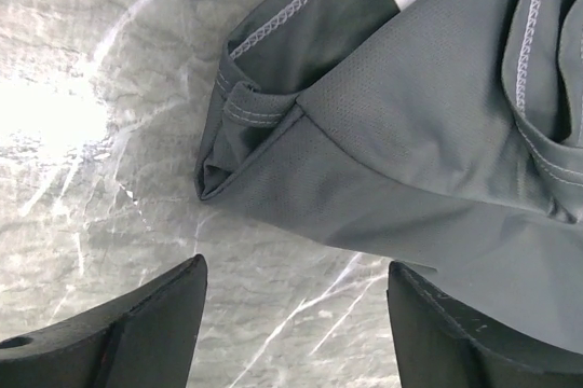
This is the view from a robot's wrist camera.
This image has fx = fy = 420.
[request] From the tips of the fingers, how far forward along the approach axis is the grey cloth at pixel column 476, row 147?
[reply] About 7.7 centimeters, forward only.
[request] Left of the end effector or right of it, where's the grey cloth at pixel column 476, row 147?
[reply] I'm going with right.
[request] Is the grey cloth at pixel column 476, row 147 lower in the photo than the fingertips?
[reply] No.
